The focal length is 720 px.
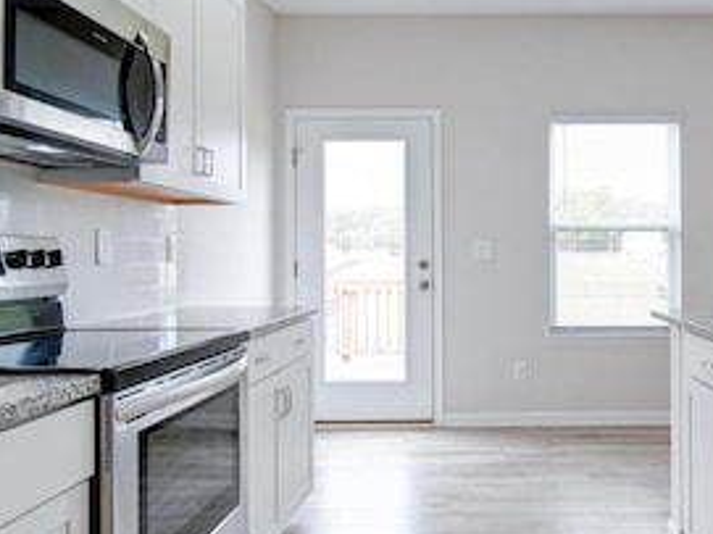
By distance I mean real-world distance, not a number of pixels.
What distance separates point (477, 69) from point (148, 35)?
2.86 metres

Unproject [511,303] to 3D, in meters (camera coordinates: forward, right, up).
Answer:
(4.64, 1.05, -0.24)

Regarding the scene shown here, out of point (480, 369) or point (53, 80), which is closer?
point (53, 80)

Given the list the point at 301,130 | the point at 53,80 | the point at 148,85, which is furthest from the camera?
the point at 301,130

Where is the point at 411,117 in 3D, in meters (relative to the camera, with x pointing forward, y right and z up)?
(4.71, 0.40, 0.98)

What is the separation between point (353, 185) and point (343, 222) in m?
0.25

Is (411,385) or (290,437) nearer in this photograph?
(290,437)

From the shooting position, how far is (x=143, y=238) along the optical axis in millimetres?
3084

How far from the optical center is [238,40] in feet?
10.7

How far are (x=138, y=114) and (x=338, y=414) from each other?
3072mm

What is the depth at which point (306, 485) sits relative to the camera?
3.03 meters

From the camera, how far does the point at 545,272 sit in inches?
181

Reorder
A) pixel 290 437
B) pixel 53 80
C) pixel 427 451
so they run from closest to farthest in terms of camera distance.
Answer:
pixel 53 80
pixel 290 437
pixel 427 451

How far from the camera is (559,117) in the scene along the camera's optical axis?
454 cm

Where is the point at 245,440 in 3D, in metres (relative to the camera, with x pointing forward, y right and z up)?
(2.32, -0.31, -0.53)

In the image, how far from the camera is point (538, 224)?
15.0 ft

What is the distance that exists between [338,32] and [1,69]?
3.50m

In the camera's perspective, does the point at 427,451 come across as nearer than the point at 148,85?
No

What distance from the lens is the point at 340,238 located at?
4853mm

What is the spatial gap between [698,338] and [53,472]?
184 cm

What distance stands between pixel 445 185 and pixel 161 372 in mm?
3266

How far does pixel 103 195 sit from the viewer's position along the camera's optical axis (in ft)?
9.18

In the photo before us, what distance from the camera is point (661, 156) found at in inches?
177
